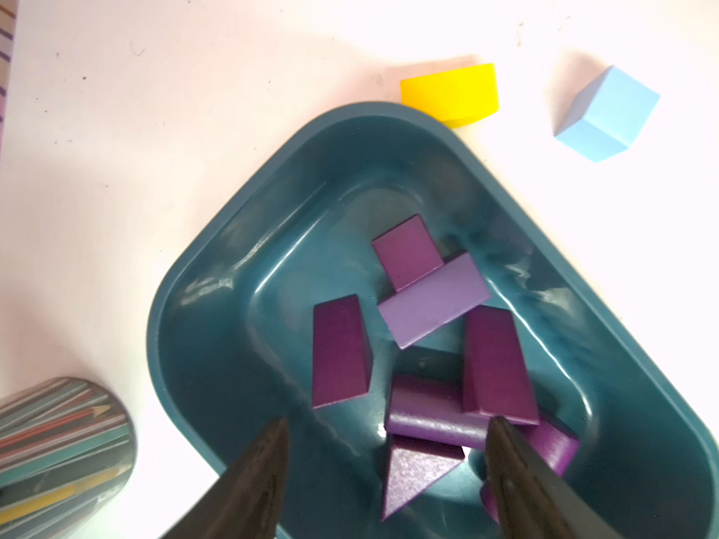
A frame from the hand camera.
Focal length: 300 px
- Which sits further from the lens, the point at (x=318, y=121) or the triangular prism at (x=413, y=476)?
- The triangular prism at (x=413, y=476)
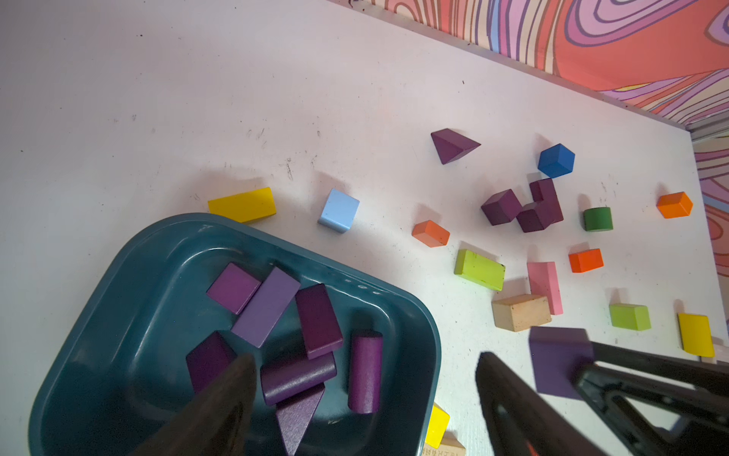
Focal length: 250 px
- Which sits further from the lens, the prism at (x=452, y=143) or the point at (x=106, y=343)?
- The prism at (x=452, y=143)
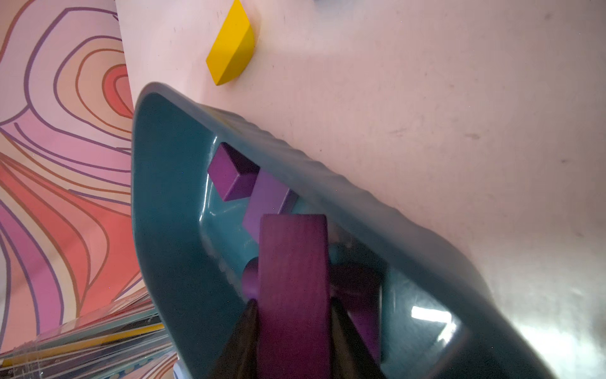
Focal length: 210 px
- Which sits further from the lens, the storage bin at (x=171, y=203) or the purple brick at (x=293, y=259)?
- The storage bin
